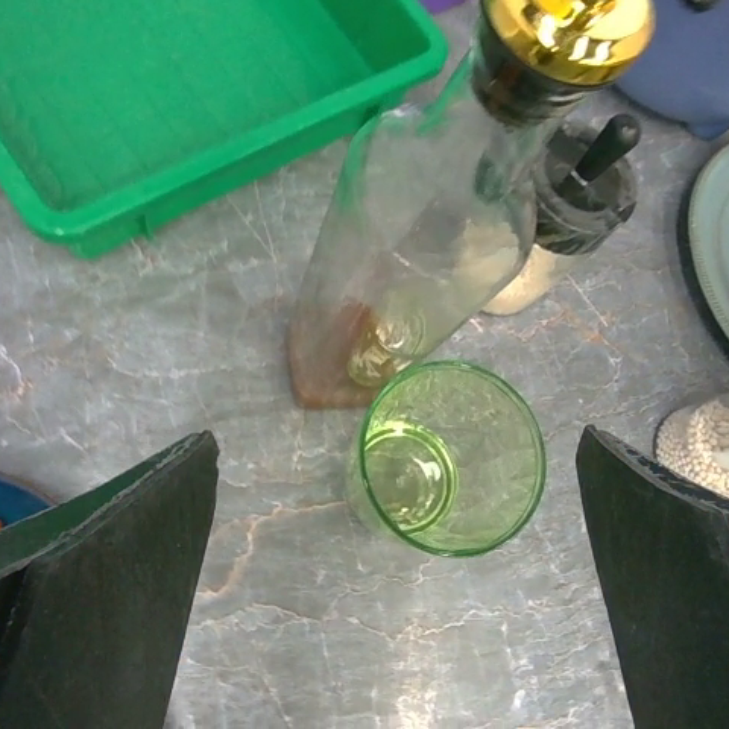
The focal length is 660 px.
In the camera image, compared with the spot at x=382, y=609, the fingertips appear higher.
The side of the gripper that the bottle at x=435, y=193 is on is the right.
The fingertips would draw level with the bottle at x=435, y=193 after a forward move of 6.8 cm.
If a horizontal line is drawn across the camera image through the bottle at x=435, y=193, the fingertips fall below it.
